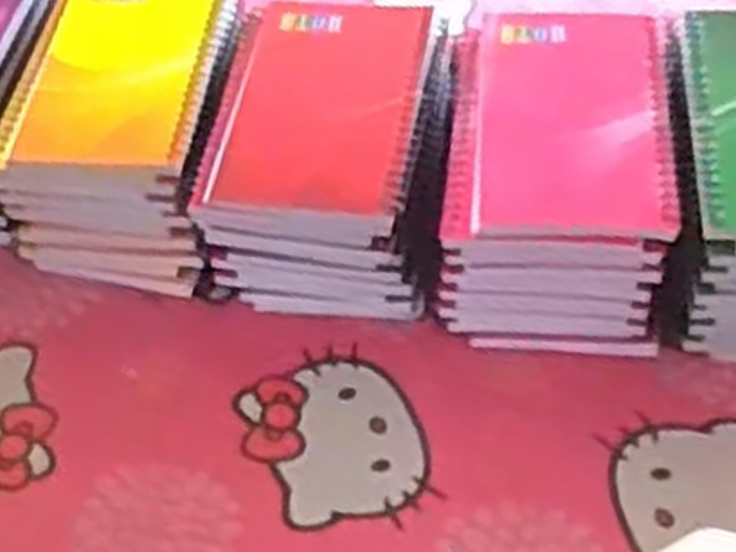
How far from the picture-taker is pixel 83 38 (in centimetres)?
61.9

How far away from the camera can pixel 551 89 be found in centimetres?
58.0

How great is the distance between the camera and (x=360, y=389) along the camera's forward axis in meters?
0.571

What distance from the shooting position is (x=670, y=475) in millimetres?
538

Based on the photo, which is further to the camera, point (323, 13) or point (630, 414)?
point (323, 13)

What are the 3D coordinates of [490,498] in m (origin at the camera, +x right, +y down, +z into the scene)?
(0.050, 0.091, 0.534)

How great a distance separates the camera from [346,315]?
59.5 cm

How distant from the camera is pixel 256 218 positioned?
1.818 ft

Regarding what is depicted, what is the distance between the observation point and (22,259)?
2.043 ft

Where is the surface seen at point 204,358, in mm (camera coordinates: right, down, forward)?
(-74, 37, 584)

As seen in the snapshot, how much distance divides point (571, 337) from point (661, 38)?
14.1cm

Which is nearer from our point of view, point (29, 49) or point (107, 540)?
point (107, 540)

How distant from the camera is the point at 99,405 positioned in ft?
1.869

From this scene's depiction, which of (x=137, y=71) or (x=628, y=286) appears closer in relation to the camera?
(x=628, y=286)

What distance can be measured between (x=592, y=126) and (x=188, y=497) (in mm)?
234

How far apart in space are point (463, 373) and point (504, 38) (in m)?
0.156

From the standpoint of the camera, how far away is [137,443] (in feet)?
1.826

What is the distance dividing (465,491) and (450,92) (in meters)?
0.182

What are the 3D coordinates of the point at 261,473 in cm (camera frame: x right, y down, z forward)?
(-4.5, 8.4, 54.6)

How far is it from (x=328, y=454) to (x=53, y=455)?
0.120m
